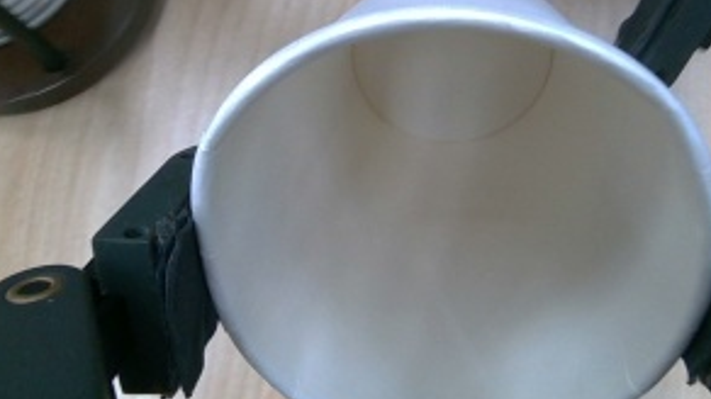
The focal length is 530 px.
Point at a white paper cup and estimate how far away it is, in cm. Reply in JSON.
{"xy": [458, 208], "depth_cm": 10.9}
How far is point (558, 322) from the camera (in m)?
0.09
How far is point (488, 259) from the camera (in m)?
0.10
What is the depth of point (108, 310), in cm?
6.6
